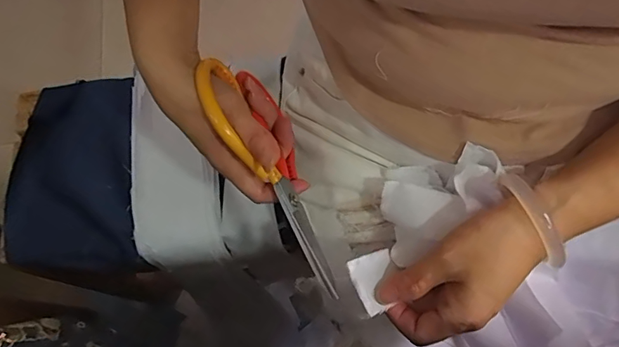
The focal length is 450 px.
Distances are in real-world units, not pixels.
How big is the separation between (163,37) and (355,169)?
0.18 metres

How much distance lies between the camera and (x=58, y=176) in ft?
1.77

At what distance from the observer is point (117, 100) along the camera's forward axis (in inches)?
22.61

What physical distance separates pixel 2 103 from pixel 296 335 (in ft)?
4.35

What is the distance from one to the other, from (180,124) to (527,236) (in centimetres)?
24.9

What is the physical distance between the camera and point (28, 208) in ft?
1.73

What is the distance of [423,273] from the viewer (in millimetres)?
301

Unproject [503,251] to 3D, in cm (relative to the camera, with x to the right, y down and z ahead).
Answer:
(12.0, 4.8, 28.1)

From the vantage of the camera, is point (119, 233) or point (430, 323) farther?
point (119, 233)

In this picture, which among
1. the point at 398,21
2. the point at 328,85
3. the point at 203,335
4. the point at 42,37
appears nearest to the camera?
the point at 398,21

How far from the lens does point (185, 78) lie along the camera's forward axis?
324 mm

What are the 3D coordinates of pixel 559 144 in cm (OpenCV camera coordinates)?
(17.3, -2.0, 31.6)

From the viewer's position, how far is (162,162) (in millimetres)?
536

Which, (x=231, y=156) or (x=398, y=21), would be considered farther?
(x=231, y=156)

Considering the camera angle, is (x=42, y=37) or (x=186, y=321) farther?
(x=42, y=37)

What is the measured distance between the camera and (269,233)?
0.52 metres

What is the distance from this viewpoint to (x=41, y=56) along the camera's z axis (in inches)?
62.40

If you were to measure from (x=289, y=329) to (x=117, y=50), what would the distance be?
33.07 inches

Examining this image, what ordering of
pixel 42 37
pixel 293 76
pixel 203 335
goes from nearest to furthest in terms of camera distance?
pixel 293 76
pixel 203 335
pixel 42 37

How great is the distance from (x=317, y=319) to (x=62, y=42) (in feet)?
4.50

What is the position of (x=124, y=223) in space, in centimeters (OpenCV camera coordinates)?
(-21.6, 5.8, 53.2)

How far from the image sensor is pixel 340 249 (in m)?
0.38

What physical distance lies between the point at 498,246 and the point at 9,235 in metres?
0.52
